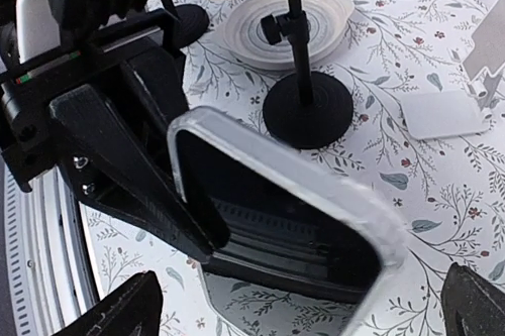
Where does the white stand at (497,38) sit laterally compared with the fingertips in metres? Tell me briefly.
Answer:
About 0.20 metres right.
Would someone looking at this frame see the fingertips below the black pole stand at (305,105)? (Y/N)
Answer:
Y.
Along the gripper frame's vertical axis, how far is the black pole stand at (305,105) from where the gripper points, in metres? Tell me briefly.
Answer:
You'd move 0.07 metres down.
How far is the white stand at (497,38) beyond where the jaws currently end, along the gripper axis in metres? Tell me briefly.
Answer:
About 0.24 metres.
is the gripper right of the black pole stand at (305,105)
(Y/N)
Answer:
N
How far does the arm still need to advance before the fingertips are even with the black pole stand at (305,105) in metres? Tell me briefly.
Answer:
0.32 metres forward.
